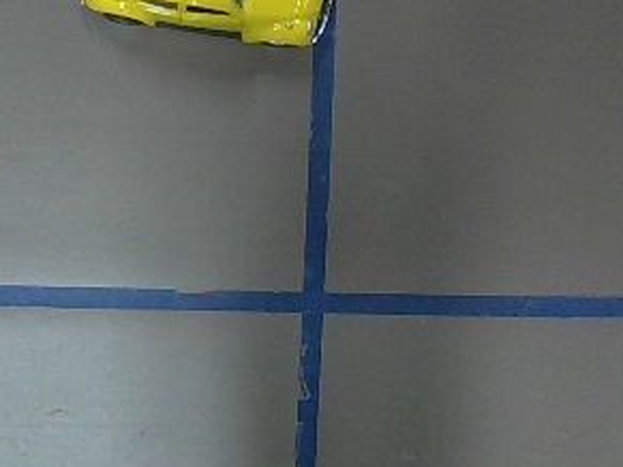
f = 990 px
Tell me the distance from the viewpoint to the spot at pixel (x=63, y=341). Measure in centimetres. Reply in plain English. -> In this image, the depth of the spot at pixel (x=63, y=341) is roughly 45.8 centimetres.
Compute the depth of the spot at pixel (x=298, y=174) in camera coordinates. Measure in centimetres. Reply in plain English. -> Seen from the camera, the spot at pixel (x=298, y=174) lies at a depth of 46.8 centimetres.
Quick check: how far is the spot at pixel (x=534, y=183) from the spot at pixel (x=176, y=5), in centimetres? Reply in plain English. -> In the real scene, the spot at pixel (x=534, y=183) and the spot at pixel (x=176, y=5) are separated by 18.3 centimetres, point to point.
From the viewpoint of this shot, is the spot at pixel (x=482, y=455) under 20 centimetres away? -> no
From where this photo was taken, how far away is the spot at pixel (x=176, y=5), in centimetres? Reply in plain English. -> Seen from the camera, the spot at pixel (x=176, y=5) lies at a depth of 42.9 centimetres.
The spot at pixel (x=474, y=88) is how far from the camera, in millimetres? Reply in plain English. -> In this image, the depth of the spot at pixel (x=474, y=88) is roughly 476 millimetres.
